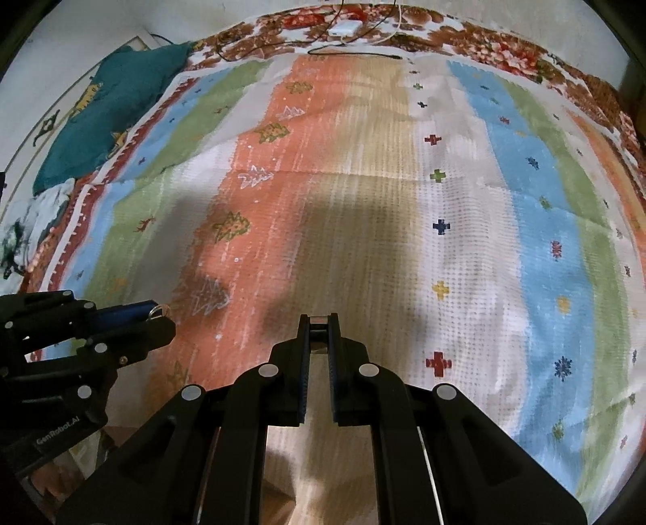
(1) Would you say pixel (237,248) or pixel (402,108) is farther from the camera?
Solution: Pixel (402,108).
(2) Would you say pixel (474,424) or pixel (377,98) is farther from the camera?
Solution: Pixel (377,98).
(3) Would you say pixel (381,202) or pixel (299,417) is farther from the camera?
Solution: Pixel (381,202).
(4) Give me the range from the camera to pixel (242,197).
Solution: About 23.8cm.
